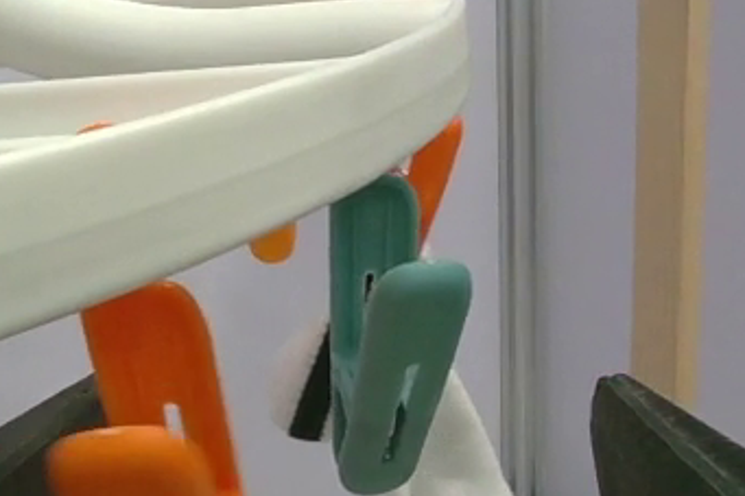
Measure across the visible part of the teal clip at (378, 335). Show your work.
Physical size ≈ 1.9 cm
Opposite edges: (330, 335), (459, 335)
Size in pixels = 459 − 330 = 129 px
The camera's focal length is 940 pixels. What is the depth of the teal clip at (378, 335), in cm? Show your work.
Depth = focal length × physical size ÷ size in pixels = 940 × 1.9 ÷ 129 = 13.8 cm
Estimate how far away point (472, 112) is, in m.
0.85
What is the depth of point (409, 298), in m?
0.13
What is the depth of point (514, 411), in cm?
93.2
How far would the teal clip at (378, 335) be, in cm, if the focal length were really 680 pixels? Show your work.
Depth = focal length × physical size ÷ size in pixels = 680 × 1.9 ÷ 129 = 10.0 cm
